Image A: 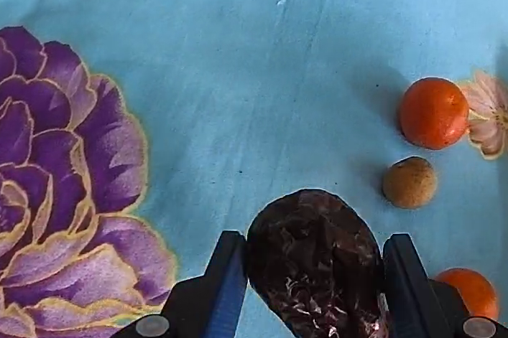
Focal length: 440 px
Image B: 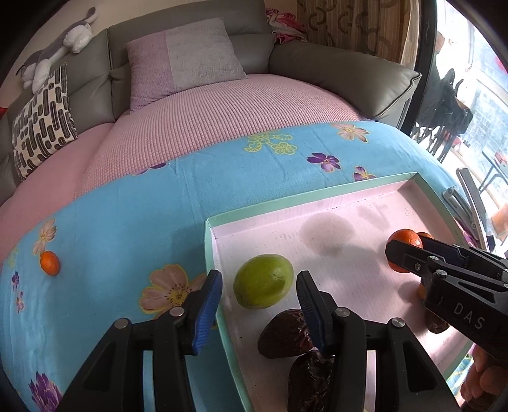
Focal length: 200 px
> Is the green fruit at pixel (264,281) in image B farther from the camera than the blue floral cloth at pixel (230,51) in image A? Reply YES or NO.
NO
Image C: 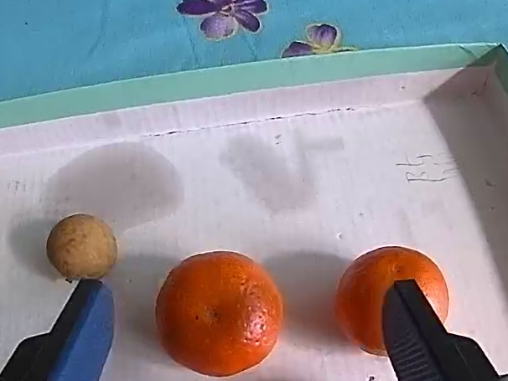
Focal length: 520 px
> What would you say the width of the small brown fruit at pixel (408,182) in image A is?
27 mm
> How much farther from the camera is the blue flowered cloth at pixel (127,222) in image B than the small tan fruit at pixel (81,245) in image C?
31 mm
